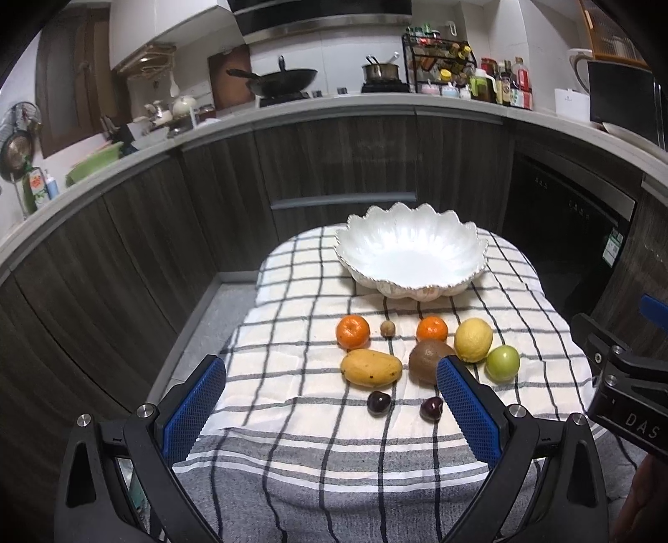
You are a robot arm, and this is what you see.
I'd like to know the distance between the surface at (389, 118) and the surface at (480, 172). 412 mm
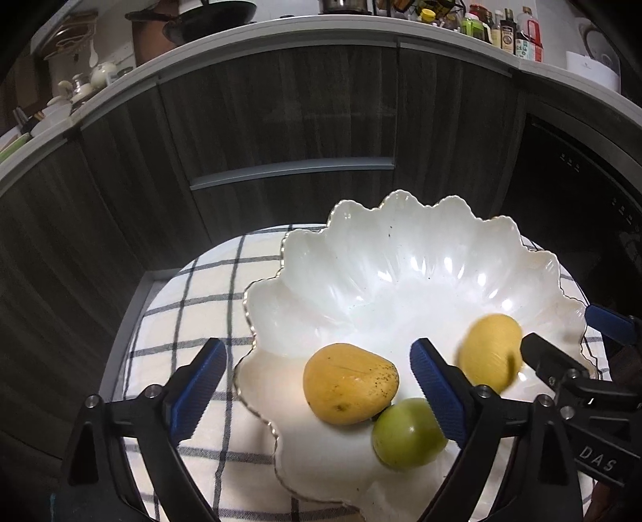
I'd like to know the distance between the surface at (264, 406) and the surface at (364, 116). 620 mm
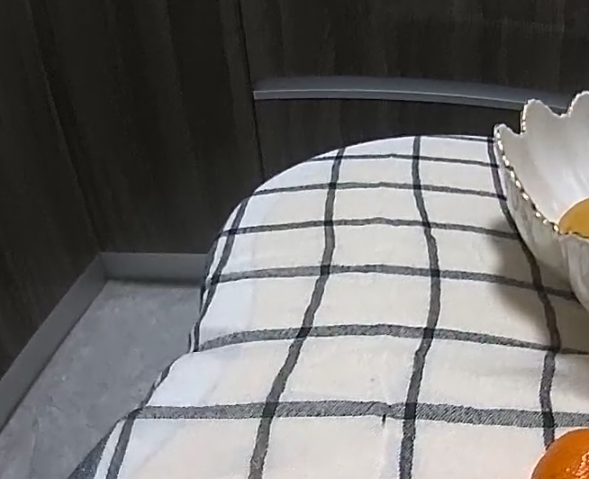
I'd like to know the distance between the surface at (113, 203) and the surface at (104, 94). 232 mm
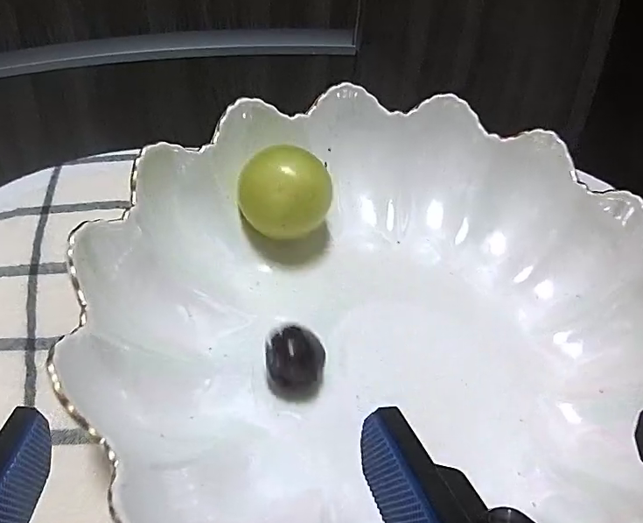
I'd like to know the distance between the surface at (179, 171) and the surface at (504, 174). 182 mm
